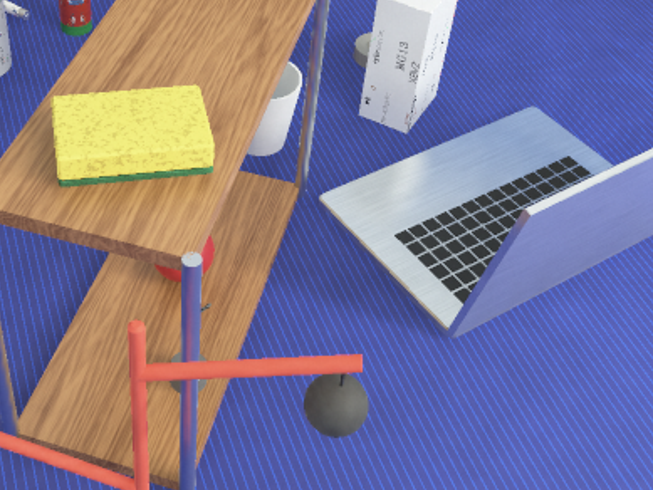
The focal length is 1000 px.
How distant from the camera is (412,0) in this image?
1128mm

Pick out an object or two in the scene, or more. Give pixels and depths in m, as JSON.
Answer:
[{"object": "laptop", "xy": [504, 170], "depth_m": 1.192}]

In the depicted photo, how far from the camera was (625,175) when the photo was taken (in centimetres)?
91.4

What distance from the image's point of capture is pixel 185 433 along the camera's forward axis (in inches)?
31.20

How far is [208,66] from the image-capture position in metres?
0.807

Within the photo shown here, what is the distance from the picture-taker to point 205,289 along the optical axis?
1.012 metres

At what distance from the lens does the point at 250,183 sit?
1.128m

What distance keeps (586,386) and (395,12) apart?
451 mm

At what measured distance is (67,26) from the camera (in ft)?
4.278

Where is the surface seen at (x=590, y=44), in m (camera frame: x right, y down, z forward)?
(0.359, -0.277, 1.415)

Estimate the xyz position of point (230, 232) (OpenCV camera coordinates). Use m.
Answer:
(-0.103, -0.014, 1.071)

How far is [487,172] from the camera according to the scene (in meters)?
1.187
